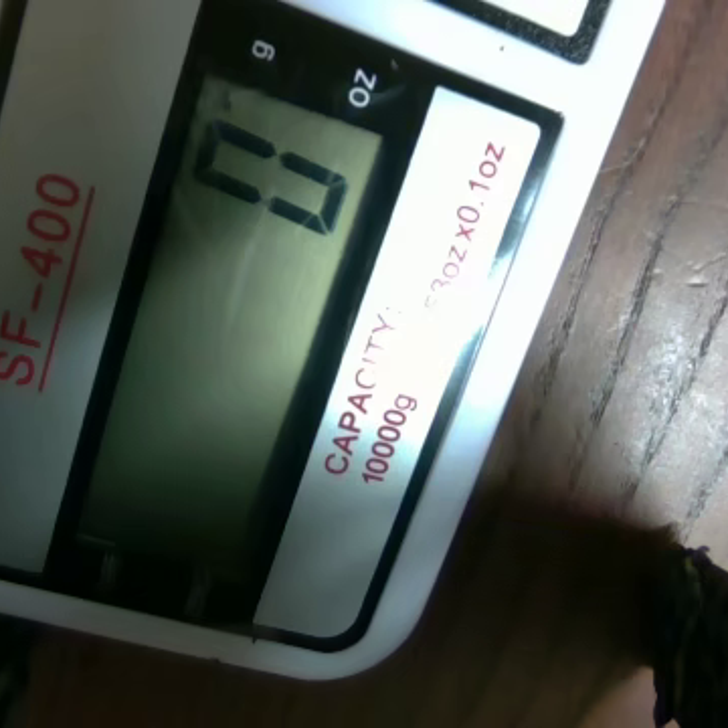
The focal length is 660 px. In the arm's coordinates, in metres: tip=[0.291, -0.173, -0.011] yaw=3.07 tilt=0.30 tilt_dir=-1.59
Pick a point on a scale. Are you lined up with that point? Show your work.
Scale: at (132, 245)
Where the gripper would land: (339, 597)
Gap right in the image ≈ -0.022 m
Gap up in the image ≈ 0.050 m
Image right, in the arm's axes = (cos(yaw), sin(yaw)) = (cos(3.07), sin(3.07)) = (-0.997, 0.072)
Image up, in the arm's axes = (-sin(yaw), cos(yaw)) = (-0.072, -0.997)
Move = gap right · image right + gap up · image up = -0.022 · (-0.997, 0.072) + 0.050 · (-0.072, -0.997) = (0.018, -0.051) m
Goal = tip + move = (0.291, -0.173) + (0.018, -0.051) = (0.309, -0.224) m
Distance to move = √(0.018² + (-0.051)²) = 0.054 m
Lined up (within 0.02 m)? 0.054 ≥ 0.02, so no
